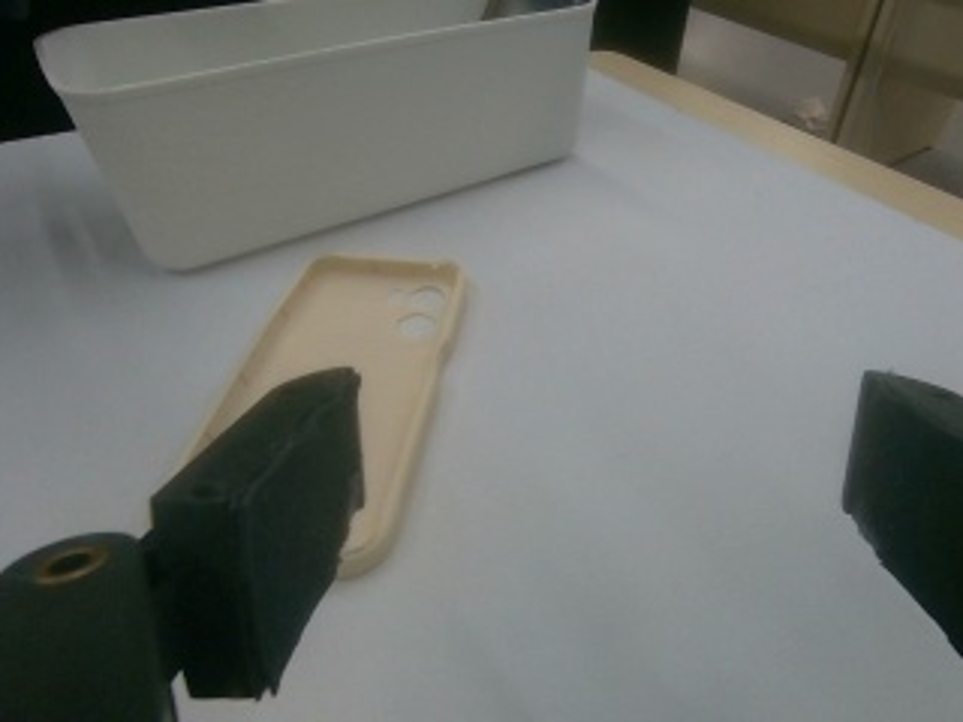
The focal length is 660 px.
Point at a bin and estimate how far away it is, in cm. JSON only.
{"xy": [329, 136], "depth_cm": 32.0}
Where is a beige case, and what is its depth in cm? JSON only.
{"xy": [374, 338], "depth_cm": 29.2}
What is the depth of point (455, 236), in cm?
35.6
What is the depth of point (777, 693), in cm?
18.5
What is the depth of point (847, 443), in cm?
25.5
